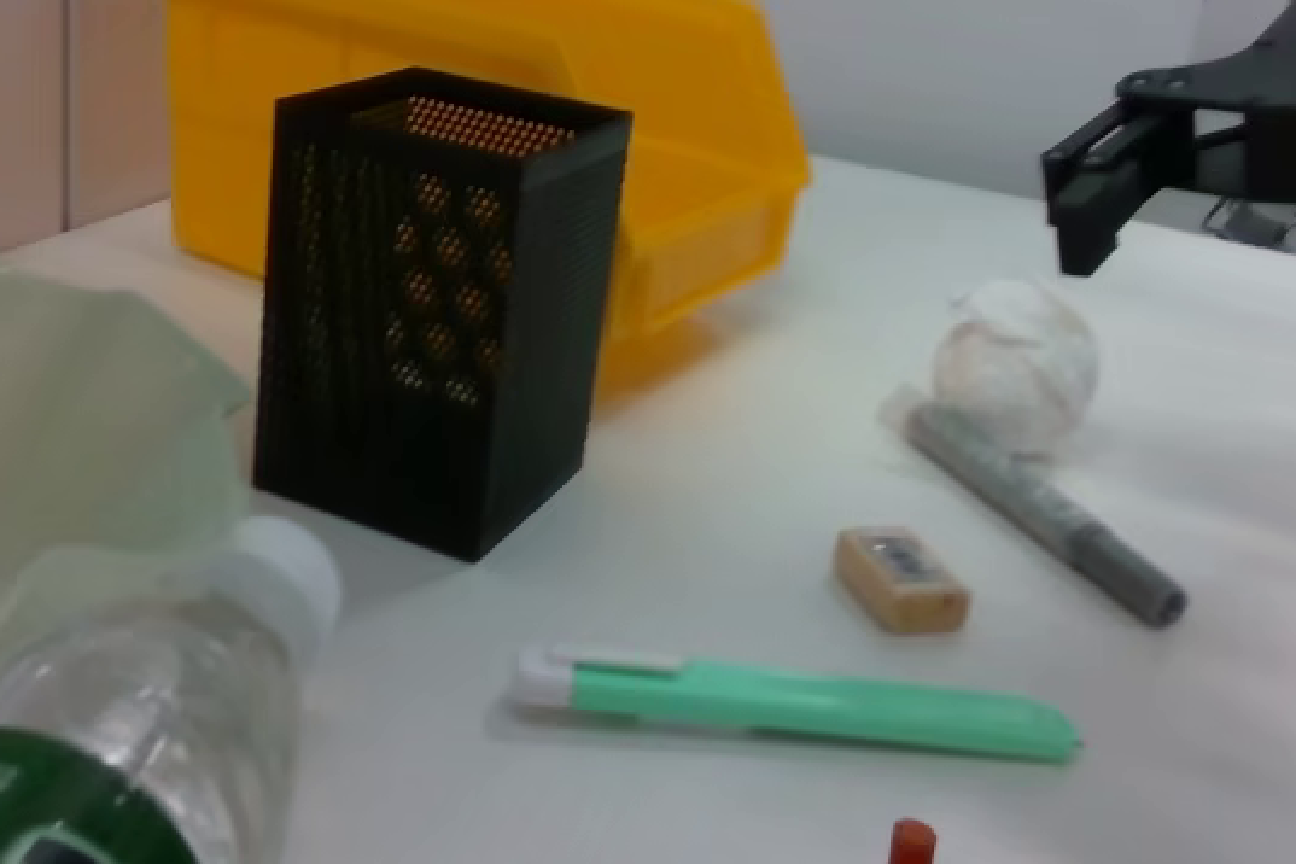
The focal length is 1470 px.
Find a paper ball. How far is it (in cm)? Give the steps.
Location: (1017, 368)
Edges: (959, 319), (1085, 413)
Apparent size = √((1085 − 959)² + (413 − 319)²) = 157 px
Real size ≈ 4.8 cm
Distance from the camera = focal length × real size ÷ apparent size = 1470 × 4.8 ÷ 157 = 44.9 cm
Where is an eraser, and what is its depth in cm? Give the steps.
Location: (891, 573)
Edges: (847, 529), (949, 631)
Apparent size = √((949 − 847)² + (631 − 529)²) = 144 px
Real size ≈ 3.6 cm
Distance from the camera = focal length × real size ÷ apparent size = 1470 × 3.6 ÷ 144 = 36.8 cm
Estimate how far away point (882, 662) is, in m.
0.362
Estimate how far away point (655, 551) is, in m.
0.401
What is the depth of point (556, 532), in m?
0.405
